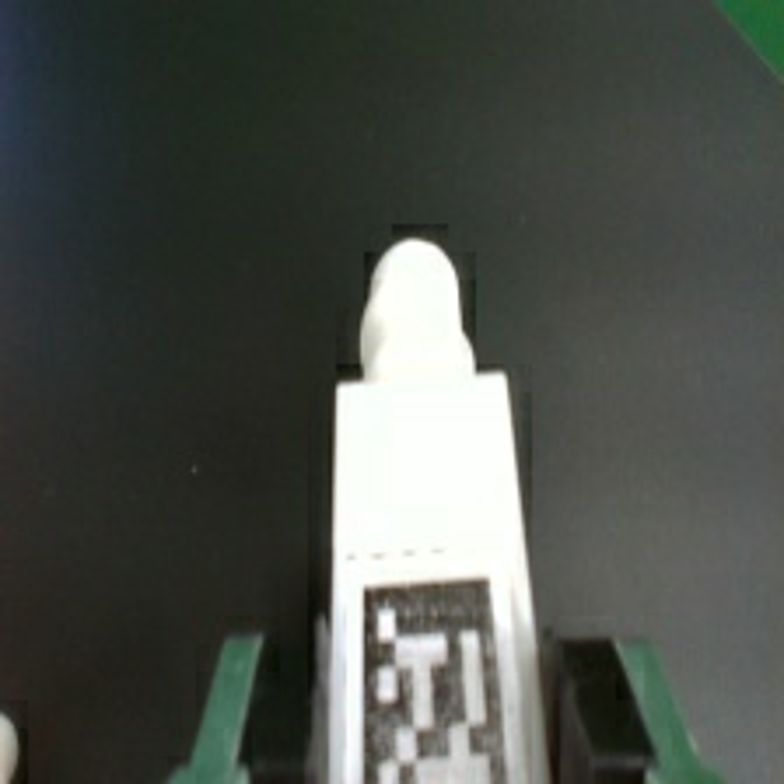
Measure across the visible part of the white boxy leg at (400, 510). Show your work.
Real span ≈ 2.5 cm
Edges: (334, 510), (519, 510)
Apparent span = 519 - 334 = 185 px
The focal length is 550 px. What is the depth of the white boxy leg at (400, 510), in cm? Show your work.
Distance from the camera = focal length * real span / apparent span = 550 * 2.5 / 185 = 7.4 cm
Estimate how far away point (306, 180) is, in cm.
16.2
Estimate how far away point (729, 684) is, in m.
0.107
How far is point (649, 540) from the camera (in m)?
0.119
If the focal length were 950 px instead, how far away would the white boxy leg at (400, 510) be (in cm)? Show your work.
Distance from the camera = focal length * real span / apparent span = 950 * 2.5 / 185 = 12.8 cm
